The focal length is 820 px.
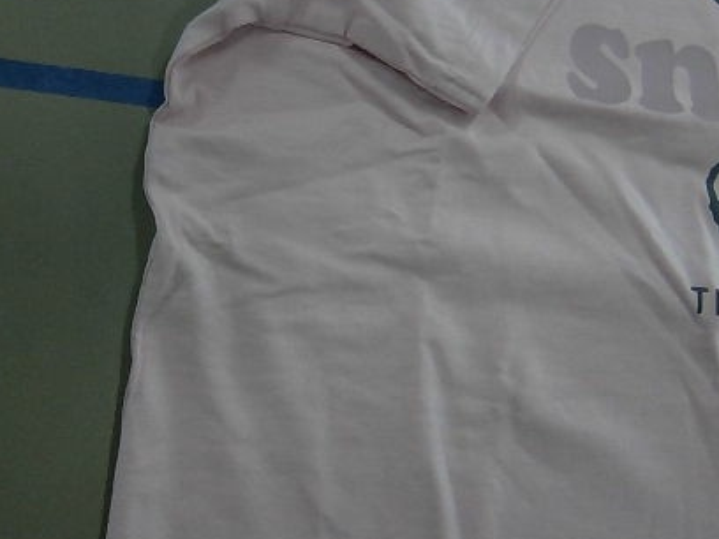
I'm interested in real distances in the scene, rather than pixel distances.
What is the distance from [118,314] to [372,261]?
8.7 centimetres

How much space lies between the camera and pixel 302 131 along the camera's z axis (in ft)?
0.936

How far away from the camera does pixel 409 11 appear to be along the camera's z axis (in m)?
0.299

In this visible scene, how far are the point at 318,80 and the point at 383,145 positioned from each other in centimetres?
3.3

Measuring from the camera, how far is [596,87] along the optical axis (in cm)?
31.0

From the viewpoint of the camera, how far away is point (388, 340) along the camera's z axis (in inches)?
11.10

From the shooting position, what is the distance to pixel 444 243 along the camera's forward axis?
290mm

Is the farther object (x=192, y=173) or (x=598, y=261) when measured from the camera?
(x=598, y=261)

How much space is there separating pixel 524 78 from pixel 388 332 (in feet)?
0.357

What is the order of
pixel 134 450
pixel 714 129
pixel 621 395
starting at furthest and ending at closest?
1. pixel 714 129
2. pixel 621 395
3. pixel 134 450

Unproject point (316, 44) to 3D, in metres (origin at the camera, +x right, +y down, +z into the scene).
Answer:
(-0.015, -0.081, 0.291)

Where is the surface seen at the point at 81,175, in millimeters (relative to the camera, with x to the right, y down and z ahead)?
(-93, -32, 273)

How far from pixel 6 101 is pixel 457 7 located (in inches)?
6.45

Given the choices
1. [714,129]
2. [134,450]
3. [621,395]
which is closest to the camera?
[134,450]

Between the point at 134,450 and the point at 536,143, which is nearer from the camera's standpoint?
the point at 134,450

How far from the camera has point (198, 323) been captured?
10.69 inches

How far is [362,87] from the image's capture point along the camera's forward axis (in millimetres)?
292

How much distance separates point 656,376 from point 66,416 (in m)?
0.204

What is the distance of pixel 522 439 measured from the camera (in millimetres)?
287

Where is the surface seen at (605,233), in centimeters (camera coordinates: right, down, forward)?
(9.1, -1.3, 30.2)

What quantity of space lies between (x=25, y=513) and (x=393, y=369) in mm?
125

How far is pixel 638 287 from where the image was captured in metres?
0.302
